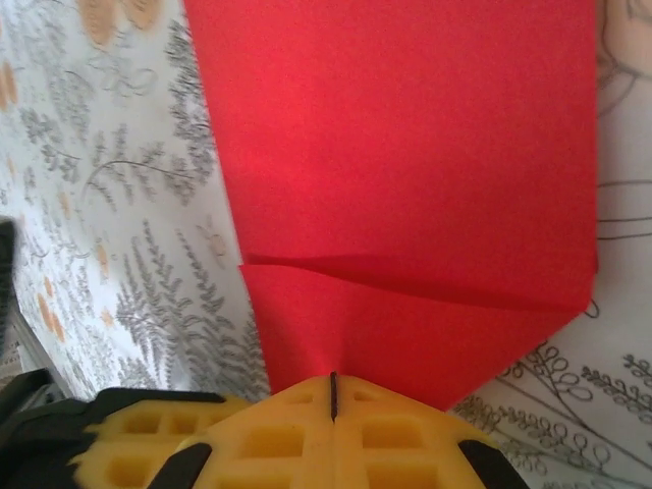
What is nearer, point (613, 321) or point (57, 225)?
point (613, 321)

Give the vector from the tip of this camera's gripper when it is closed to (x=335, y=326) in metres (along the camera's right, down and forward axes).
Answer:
(0.000, -0.015, 0.005)

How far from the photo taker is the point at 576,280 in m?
0.062

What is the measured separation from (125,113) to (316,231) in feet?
0.371

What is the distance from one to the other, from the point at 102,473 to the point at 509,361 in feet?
0.309

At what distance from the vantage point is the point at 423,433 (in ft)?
0.223

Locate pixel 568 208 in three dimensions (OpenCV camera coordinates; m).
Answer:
(0.036, -0.005, 0.060)

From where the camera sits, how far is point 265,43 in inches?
3.68

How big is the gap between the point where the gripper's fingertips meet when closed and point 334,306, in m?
0.021

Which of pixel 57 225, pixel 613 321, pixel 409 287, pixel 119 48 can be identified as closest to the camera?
pixel 613 321

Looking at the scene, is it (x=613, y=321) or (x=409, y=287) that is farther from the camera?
(x=409, y=287)

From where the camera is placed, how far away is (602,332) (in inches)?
2.45

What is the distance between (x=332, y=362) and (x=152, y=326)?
12.7 cm

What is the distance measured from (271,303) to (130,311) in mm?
130

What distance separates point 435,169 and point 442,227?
0.036ft

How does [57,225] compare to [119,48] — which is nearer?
[119,48]

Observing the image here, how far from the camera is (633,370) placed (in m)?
0.060

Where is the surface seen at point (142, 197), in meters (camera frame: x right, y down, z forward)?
(-0.079, -0.020, 0.168)

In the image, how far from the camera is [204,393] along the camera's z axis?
0.132 metres

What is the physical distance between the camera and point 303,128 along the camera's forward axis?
3.62 inches

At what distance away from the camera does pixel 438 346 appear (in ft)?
0.260

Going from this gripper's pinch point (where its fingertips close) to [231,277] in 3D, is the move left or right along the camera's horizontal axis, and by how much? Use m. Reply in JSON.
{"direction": "left", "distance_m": 0.034}

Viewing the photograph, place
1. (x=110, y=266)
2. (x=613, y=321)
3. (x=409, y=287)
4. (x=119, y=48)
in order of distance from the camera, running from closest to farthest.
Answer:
(x=613, y=321), (x=409, y=287), (x=119, y=48), (x=110, y=266)

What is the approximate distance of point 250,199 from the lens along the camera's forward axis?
114 mm

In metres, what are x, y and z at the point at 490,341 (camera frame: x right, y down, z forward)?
(0.030, 0.018, 0.072)

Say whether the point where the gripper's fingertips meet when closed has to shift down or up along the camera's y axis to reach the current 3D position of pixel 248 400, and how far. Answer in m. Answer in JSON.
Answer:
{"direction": "down", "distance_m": 0.022}

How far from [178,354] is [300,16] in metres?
0.150
